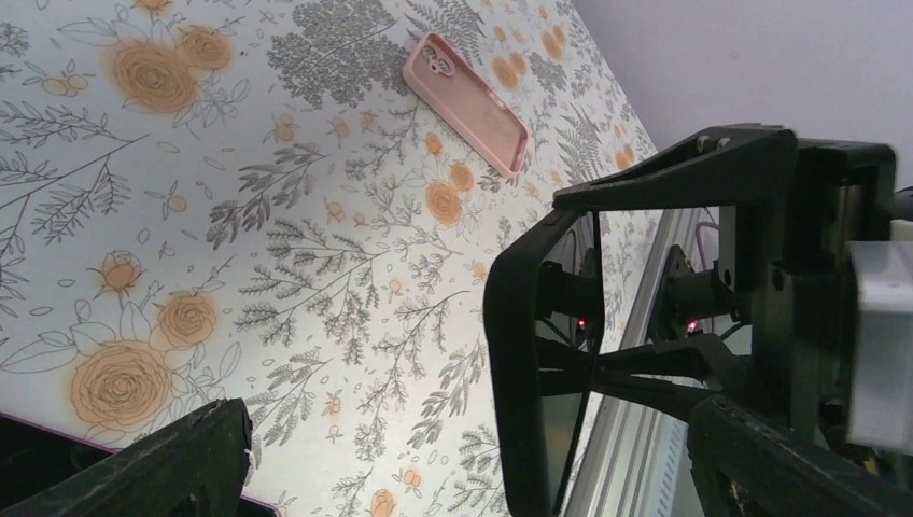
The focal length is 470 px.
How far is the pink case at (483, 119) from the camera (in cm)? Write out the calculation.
Physical span ~ 15.5 cm
Opposite edges: (413, 49), (524, 160)
Span in the image = sqrt((524 - 413)**2 + (160 - 49)**2) = 157 px
Depth = focal length * physical span / span in the image = 470 * 15.5 / 157 = 46.4 cm
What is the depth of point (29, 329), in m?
0.203
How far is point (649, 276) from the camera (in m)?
0.634
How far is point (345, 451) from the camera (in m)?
0.284
